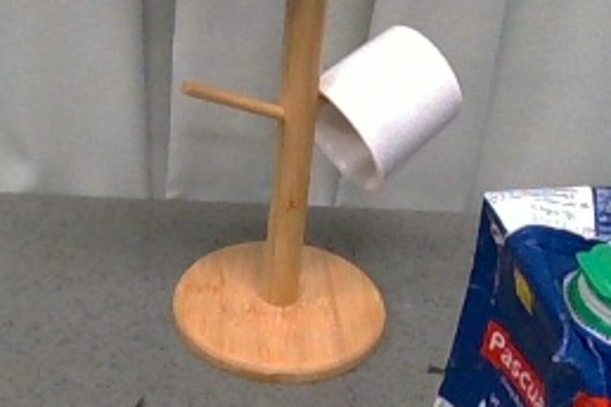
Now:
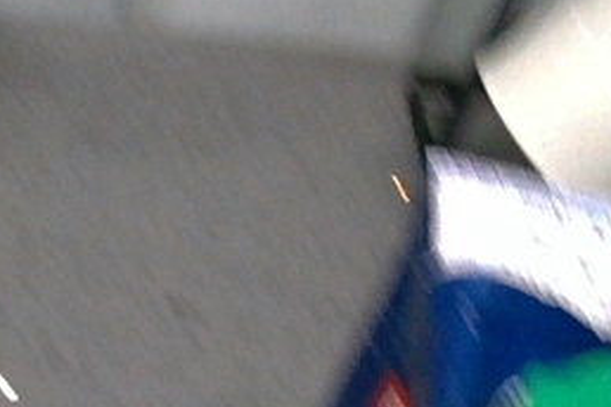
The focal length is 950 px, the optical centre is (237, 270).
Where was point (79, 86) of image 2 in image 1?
[455, 252]
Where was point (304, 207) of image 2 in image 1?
out of view
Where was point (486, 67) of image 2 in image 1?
out of view
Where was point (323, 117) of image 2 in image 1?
out of view
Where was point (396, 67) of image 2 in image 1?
out of view
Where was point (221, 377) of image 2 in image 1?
out of view
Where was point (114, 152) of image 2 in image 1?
hidden
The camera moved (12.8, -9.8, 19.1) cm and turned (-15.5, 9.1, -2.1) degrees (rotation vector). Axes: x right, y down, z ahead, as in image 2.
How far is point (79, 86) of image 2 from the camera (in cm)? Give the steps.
In image 1: (455, 252)
Lens distortion: small
With the camera's turn undone = (455, 252) rotated by (15.5, -9.1, 2.1) degrees = (311, -4)
Shift in x = 311 - 79 = 232 px
Pixels from centre = 311 - 237 = 74 px
Depth = (focal length · move right - pixels from centre · move ahead) / shift = (950 · 12.8 - 74 · 19.1) / 232 = (12160 - 1413.4) / 232 = 10746.6 / 232 = 46.3 cm
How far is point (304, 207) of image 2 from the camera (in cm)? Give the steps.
In image 1: out of view, so can't triangulate
Depth ≈ 43.9 cm
